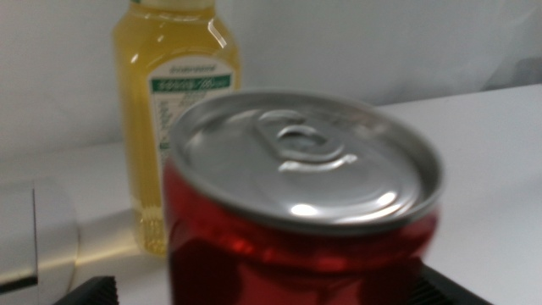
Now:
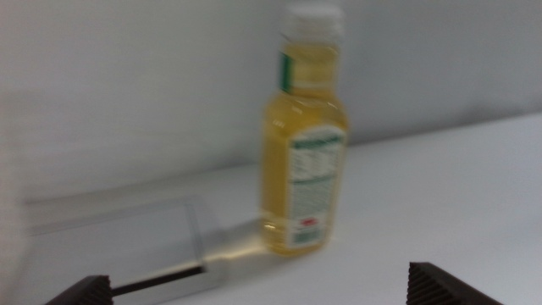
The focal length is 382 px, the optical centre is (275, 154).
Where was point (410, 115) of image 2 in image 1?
[336, 89]
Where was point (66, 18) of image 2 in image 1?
out of view
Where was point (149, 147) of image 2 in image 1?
out of view
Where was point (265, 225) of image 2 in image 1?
[138, 216]
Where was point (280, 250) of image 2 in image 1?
[160, 249]
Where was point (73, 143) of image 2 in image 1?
out of view
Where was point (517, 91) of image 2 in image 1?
[447, 69]
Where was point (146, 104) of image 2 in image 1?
out of view
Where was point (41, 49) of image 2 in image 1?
out of view
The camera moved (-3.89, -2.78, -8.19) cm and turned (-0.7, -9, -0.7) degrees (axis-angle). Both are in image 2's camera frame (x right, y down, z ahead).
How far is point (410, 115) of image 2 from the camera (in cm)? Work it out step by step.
In image 1: (336, 89)
Lens distortion: small
Corrected for the turn = (336, 89) rotated by (0.7, 9, 0.7) degrees = (401, 83)
Shift in y = 83 − 115 = -32 px
Pixels from centre = 83 − 154 = -71 px
Depth = (focal length × move down − pixels from centre × move ahead) / shift = (382 × (-2.78) − (-71) × (-8.19)) / (-32) = (-1061.96 − 581.49) / (-32) = -1643.45 / (-32) = 51.4 cm
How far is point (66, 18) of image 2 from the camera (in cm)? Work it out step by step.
In image 1: out of view, so can't triangulate
Depth by eye ≈ 29.3 cm
